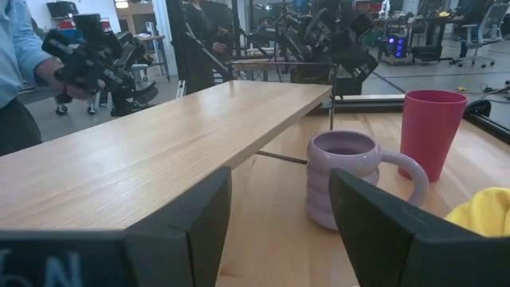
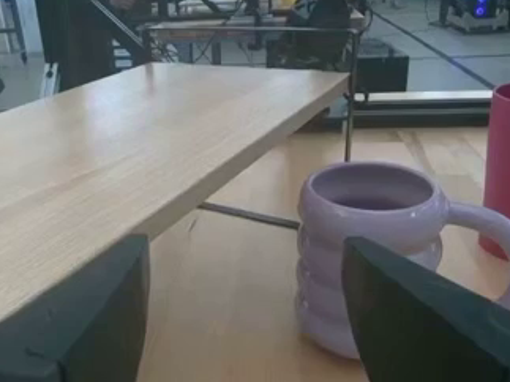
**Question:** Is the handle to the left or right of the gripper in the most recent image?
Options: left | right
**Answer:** right

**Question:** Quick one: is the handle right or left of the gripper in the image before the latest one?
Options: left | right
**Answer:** right

